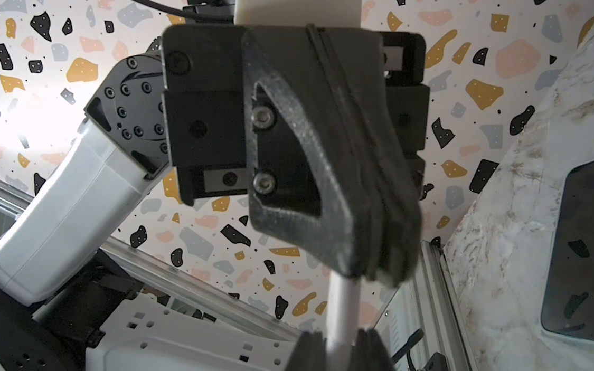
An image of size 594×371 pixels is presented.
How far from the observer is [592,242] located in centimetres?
26.3

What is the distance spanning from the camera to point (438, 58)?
501 mm

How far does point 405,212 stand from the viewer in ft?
0.196

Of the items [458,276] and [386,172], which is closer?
[386,172]

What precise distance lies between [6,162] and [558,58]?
0.965 metres

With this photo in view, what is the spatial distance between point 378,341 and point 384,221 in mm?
42

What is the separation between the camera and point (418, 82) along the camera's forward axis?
141 mm

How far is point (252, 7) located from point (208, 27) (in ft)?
0.052

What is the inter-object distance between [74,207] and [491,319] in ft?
1.275

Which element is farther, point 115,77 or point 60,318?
point 60,318

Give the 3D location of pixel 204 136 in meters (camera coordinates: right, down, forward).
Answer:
(-0.032, -0.017, 0.130)

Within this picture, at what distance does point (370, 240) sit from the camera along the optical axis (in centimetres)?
5.9

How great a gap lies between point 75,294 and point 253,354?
0.163m

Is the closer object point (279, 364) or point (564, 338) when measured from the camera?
point (564, 338)

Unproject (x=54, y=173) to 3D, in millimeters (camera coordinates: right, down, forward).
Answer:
(-164, -10, 267)

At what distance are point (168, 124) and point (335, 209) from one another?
0.082 metres

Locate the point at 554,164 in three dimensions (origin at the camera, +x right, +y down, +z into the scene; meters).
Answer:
(0.281, -0.021, 0.353)

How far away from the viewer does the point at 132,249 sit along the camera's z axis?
748 mm

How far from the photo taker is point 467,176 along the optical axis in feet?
1.825

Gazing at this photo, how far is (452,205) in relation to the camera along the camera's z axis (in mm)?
581

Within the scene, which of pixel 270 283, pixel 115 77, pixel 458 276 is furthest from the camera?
pixel 270 283

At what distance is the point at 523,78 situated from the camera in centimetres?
48.1

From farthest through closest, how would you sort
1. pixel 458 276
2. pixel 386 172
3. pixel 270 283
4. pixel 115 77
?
pixel 270 283 > pixel 458 276 > pixel 115 77 > pixel 386 172
